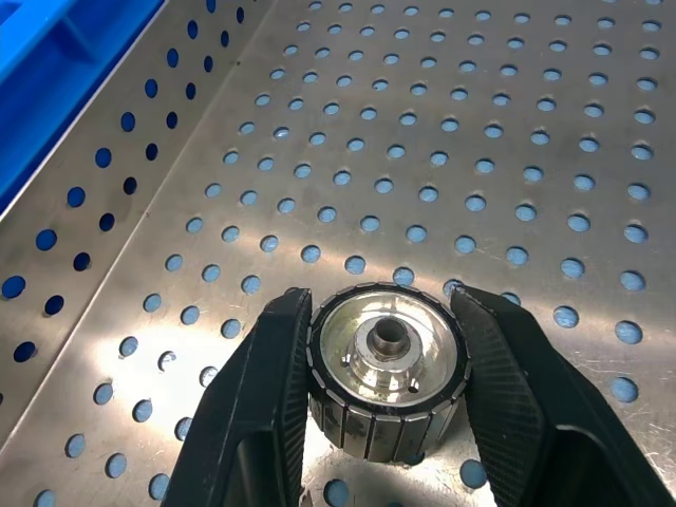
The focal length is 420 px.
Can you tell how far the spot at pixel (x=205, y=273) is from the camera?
15.1 cm

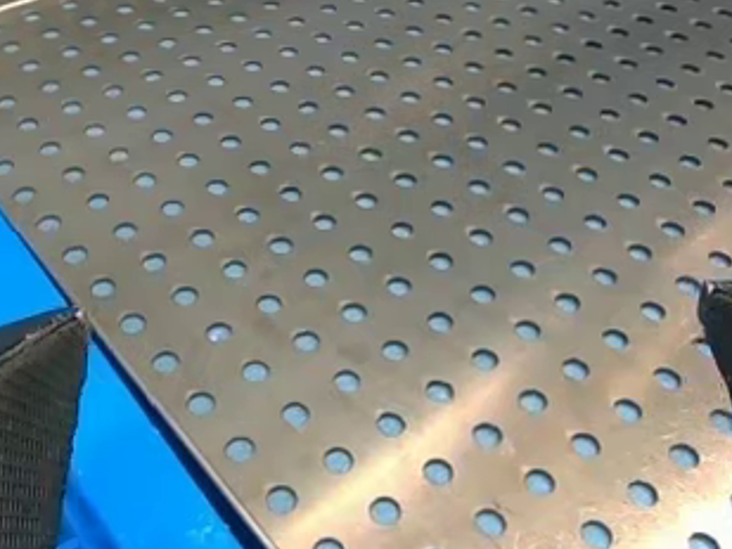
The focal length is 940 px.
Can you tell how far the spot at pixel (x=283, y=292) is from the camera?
24.2 cm

